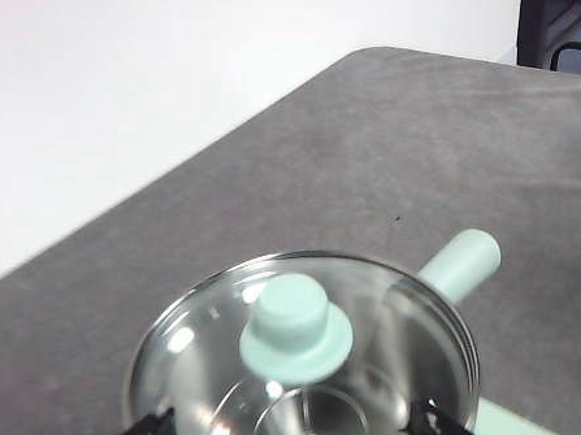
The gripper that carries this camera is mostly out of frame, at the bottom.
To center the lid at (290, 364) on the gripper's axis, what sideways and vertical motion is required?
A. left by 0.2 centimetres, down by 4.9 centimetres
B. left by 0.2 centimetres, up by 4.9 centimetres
A.
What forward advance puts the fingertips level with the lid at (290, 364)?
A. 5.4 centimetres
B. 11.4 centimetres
B.
